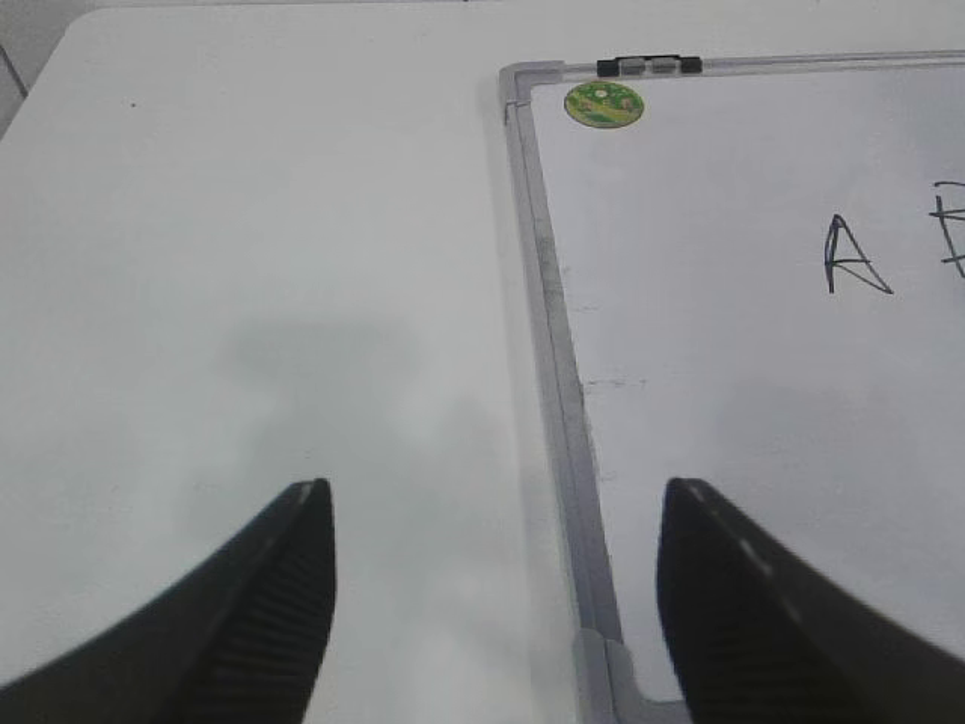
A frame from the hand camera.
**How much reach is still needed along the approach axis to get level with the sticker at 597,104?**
42.6cm

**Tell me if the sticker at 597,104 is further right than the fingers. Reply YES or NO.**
YES

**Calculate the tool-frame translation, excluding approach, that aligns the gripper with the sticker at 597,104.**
right by 7.3cm and up by 3.9cm

